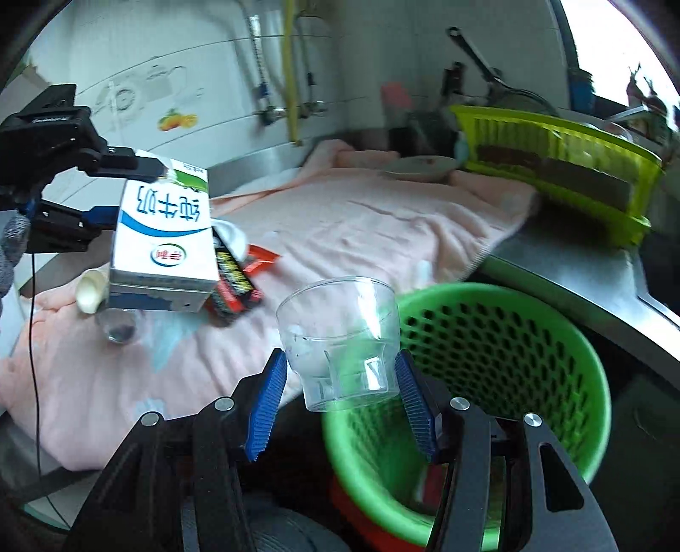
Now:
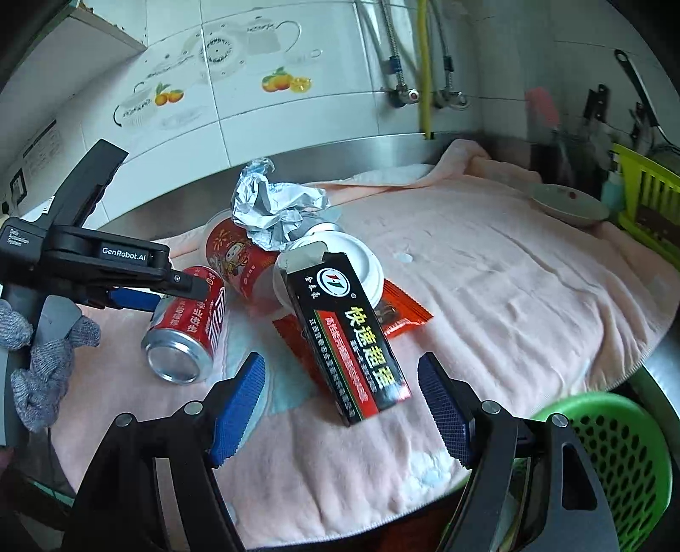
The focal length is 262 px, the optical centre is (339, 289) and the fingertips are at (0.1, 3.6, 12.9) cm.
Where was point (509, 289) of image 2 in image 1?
[346, 232]
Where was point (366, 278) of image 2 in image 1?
[232, 242]
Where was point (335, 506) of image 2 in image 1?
[225, 378]
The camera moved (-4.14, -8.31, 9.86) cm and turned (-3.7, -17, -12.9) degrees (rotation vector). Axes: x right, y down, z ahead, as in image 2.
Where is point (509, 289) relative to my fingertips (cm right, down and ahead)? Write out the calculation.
In image 1: (346, 232)
Lens distortion: noticeable, but triangulation still works here
With the camera's turn undone = (346, 232) rotated by (3.7, 17, 12.9) degrees = (443, 222)
Shift in y = 222 − 289 = -67 px
Pixels from centre = 222 − 289 = -67 px
Depth = (focal length × move down − pixels from centre × move ahead) / shift = (262 × (-8.31) − (-67) × 9.86) / (-67) = (-2177.22 − (-660.62)) / (-67) = -1516.6 / (-67) = 22.6 cm
Right of the camera ≈ 17.3 cm
Down from the camera ≈ 0.1 cm
From the fingertips = (right, down, depth) − fingertips = (17.3, 0.1, 22.6) − (0.1, 3.6, 12.9) = (17.2, -3.5, 9.7) cm
Is that point where the fingertips would close? no
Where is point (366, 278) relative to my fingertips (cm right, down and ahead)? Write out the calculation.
In image 1: (232, 242)
Lens distortion: too large to triangulate
Depth by eye ≈ 20.0 cm
Right of the camera = (x − centre x) × depth / focal length = (366 − 339) × 20.0 / 262 = 2.1 cm
Down from the camera = (y − centre y) × depth / focal length = (278 − 289) × 20.0 / 262 = -0.8 cm
From the fingertips = (right, down, depth) − fingertips = (2.1, -0.8, 20.0) − (0.1, 3.6, 12.9) = (2.0, -4.4, 7.1) cm
Is that point where the fingertips would close? no
